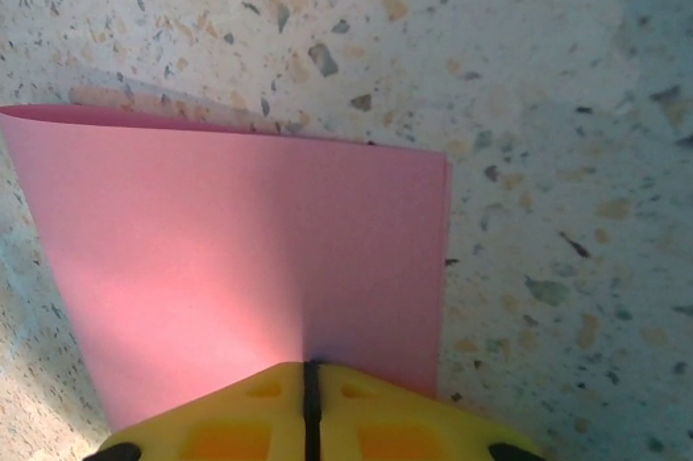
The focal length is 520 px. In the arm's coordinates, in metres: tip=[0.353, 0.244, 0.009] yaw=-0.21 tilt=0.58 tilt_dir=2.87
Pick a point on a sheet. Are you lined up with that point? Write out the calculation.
Sheet: pixel (237, 245)
Going straight down, the gripper lands at: (317, 383)
Error right in the picture: about -0.015 m
Error up in the picture: about 0.026 m
Picture right, in the arm's axes = (cos(yaw), sin(yaw)) = (cos(-0.21), sin(-0.21)) = (0.978, -0.208)
Picture up, in the arm's axes = (-sin(yaw), cos(yaw)) = (0.208, 0.978)
Move = error right * picture right + error up * picture up = -0.015 * (0.978, -0.208) + 0.026 * (0.208, 0.978) = (-0.009, 0.029) m
Target = tip + move = (0.353, 0.244) + (-0.009, 0.029) = (0.344, 0.273) m
Length of the move = sqrt((-0.009)^2 + 0.029^2) = 0.030 m
Lined up (within 0.02 m)? 0.030 >= 0.02, so no
